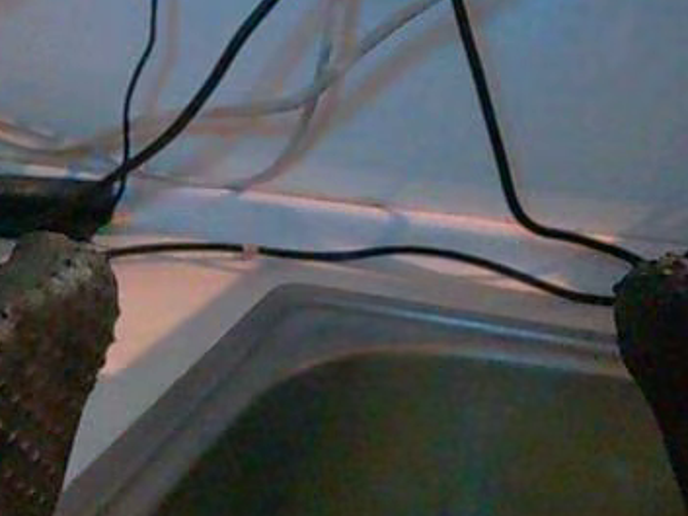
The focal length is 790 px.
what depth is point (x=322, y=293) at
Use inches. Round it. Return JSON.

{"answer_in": 19}

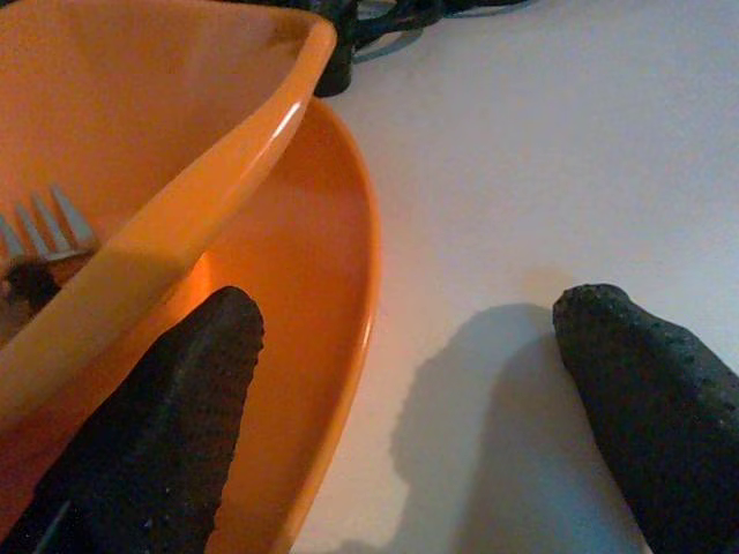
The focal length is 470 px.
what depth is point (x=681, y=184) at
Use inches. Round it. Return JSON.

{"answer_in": 5}

